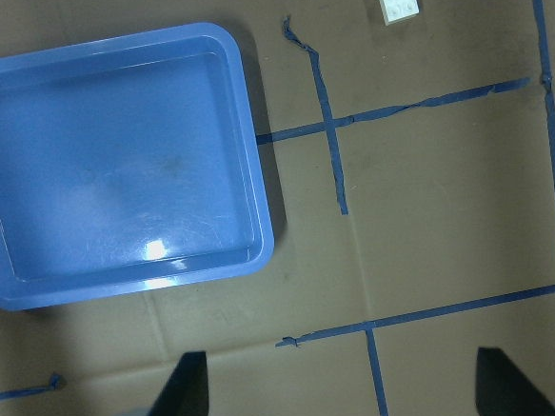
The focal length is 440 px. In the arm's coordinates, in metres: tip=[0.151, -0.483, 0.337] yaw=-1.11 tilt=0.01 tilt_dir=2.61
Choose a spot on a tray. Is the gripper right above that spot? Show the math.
Tray: at (123, 162)
Going straight down, the gripper lands at: (320, 215)
Offset right in the picture ≈ -0.217 m
Offset up in the picture ≈ 0.066 m
Picture right, in the arm's axes = (cos(yaw), sin(yaw)) = (cos(-1.11), sin(-1.11)) = (0.445, -0.896)
Picture up, in the arm's axes = (-sin(yaw), cos(yaw)) = (0.896, 0.445)
Move = offset right × picture right + offset up × picture up = -0.217 × (0.445, -0.896) + 0.066 × (0.896, 0.445) = (-0.037, 0.224) m
Target = tip + move = (0.151, -0.483) + (-0.037, 0.224) = (0.114, -0.259) m
Length of the move = √((-0.037)² + 0.224²) = 0.227 m
Lined up (within 0.02 m)? 0.227 ≥ 0.02, so no
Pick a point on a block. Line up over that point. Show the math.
Block: at (398, 2)
Going straight down, the gripper lands at: (320, 215)
Offset right in the picture ≈ 0.081 m
Offset up in the picture ≈ 0.218 m
Picture right, in the arm's axes = (cos(yaw), sin(yaw)) = (cos(-1.11), sin(-1.11)) = (0.445, -0.896)
Picture up, in the arm's axes = (-sin(yaw), cos(yaw)) = (0.896, 0.445)
Move = offset right × picture right + offset up × picture up = 0.081 × (0.445, -0.896) + 0.218 × (0.896, 0.445) = (0.231, 0.024) m
Target = tip + move = (0.151, -0.483) + (0.231, 0.024) = (0.382, -0.459) m
Length of the move = √(0.231² + 0.024²) = 0.232 m
Lined up before moving (within 0.02 m)? 0.232 ≥ 0.02, so no
